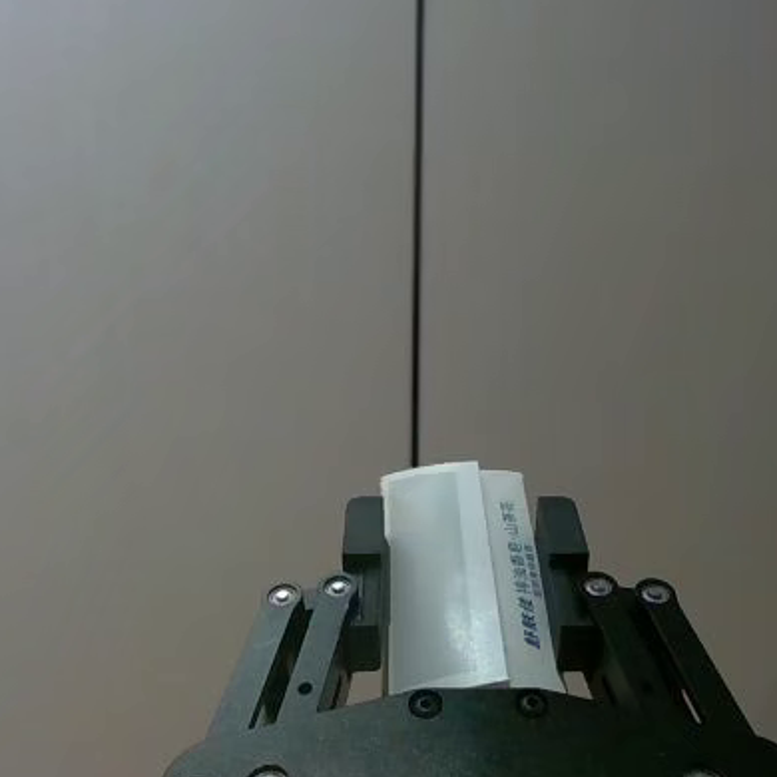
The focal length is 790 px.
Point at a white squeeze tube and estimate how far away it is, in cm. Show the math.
Location: (467, 600)
Edge pixels: (392, 580), (539, 575)
Size in the image = √((539 − 392)² + (580 − 575)²) = 147 px
Actual size ≈ 3.0 cm
Depth = focal length × actual size ÷ size in the image = 790 × 3.0 ÷ 147 = 16.1 cm
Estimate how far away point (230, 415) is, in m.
0.346
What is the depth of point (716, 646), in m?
0.410
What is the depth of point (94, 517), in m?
0.332
